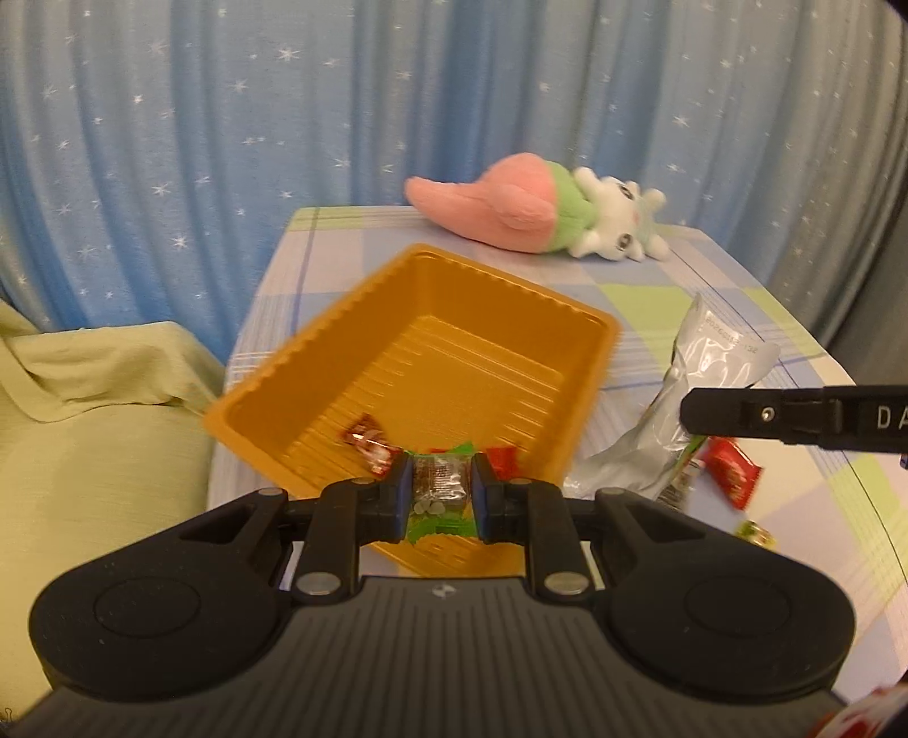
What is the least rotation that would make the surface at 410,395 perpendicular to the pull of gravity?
1 degree

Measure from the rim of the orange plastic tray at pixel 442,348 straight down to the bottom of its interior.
65 mm

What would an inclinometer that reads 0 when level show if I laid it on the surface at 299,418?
75 degrees

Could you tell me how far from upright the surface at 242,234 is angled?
2 degrees

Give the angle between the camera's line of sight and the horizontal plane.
44 degrees

